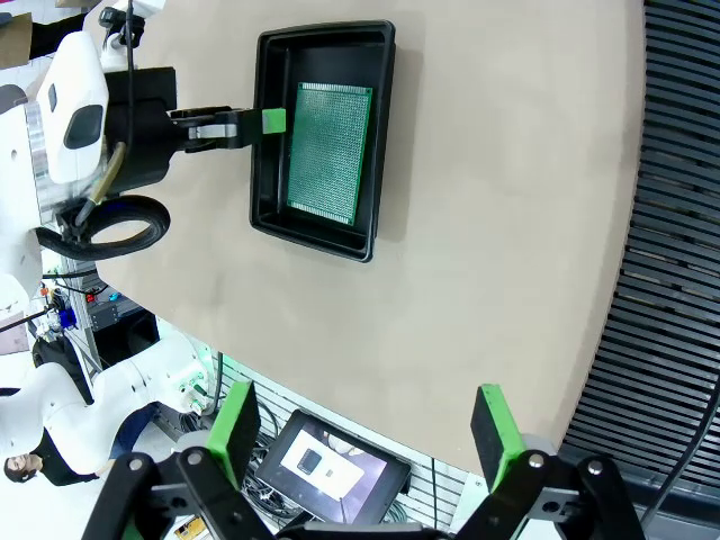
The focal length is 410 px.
* **depth reading for the slotted rack at column 668, row 224:** 19.3 centimetres.
* **pixel column 637, row 127 z-depth:** 20.3 centimetres.
* **far object pixel column 413, row 168 vs pixel column 334, row 189:** Pixel column 334, row 189.
* **lens-to-pixel column 516, row 387 distance:** 31.1 centimetres.
